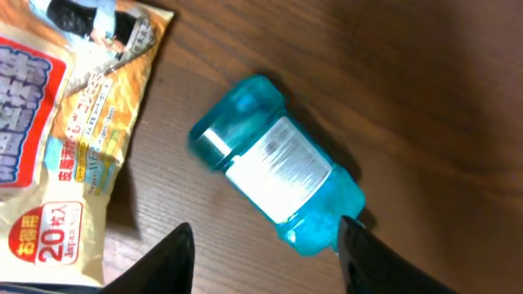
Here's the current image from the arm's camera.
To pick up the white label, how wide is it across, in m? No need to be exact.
That'd be about 0.05 m.
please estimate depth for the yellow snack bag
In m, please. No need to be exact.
It's 0.18 m away.
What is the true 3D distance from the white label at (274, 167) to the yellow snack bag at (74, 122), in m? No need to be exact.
roughly 0.14 m
